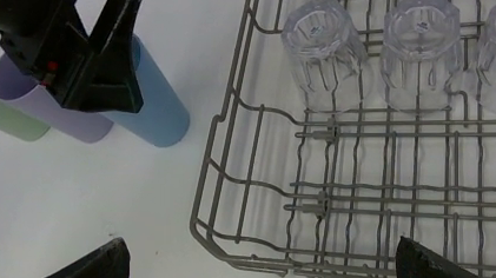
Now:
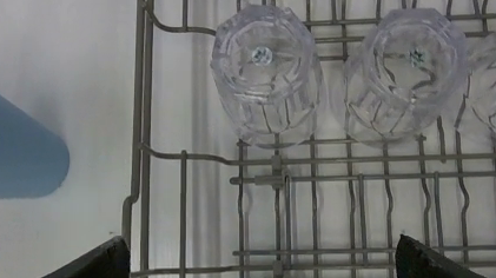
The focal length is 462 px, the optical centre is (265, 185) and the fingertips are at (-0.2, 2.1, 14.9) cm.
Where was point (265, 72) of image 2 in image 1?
[317, 40]
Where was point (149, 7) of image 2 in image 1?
[251, 13]
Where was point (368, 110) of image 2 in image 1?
[396, 76]
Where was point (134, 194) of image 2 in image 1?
[222, 116]
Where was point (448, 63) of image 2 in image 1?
[447, 29]
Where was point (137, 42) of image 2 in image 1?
[240, 29]
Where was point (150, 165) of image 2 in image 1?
[237, 108]
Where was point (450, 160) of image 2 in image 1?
[472, 125]
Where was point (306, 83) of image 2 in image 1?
[345, 47]
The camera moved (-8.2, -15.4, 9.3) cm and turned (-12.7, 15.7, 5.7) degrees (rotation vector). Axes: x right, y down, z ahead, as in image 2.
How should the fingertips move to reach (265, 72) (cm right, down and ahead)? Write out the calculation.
Match in image 1: (317, 40)
Lens distortion: small
With the camera's turn undone = (317, 40) rotated by (12.7, -15.7, -5.7) degrees = (166, -85)
Disparity in y = -85 - 72 = -157 px
Pixels from centre = -85 - 185 = -270 px
Depth = (focal length * move down - pixels from centre * move ahead) / disparity = (462 * (-15.4) - (-270) * 9.3) / (-157) = (-7114.8 - (-2511)) / (-157) = -4603.8 / (-157) = 29.3 cm
Right of the camera = (x - centre x) * depth / focal length = (265 - 265) * 29.3 / 462 = 0.0 cm
Down from the camera = (y - centre y) * depth / focal length = (72 - 185) * 29.3 / 462 = -7.2 cm
Offset = (right, down, depth) - fingertips = (0.0, -7.2, 29.3) - (-0.2, 2.1, 14.9) = (0.2, -9.3, 14.4) cm
Between the fingers? no
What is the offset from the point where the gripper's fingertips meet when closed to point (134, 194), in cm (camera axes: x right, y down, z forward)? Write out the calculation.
Match in image 1: (222, 116)
Lens distortion: small
With the camera's turn undone = (222, 116) rotated by (12.7, -15.7, -5.7) degrees = (67, 8)
Disparity in y = 8 - 194 = -186 px
Pixels from centre = 8 - 185 = -177 px
Depth = (focal length * move down - pixels from centre * move ahead) / disparity = (462 * (-15.4) - (-177) * 9.3) / (-186) = (-7114.8 - (-1646.1)) / (-186) = -5468.7 / (-186) = 29.4 cm
Right of the camera = (x - centre x) * depth / focal length = (134 - 265) * 29.4 / 462 = -8.3 cm
Down from the camera = (y - centre y) * depth / focal length = (194 - 185) * 29.4 / 462 = 0.6 cm
Offset = (right, down, depth) - fingertips = (-8.3, 0.6, 29.4) - (-0.2, 2.1, 14.9) = (-8.1, -1.5, 14.5) cm
Between the fingers? no
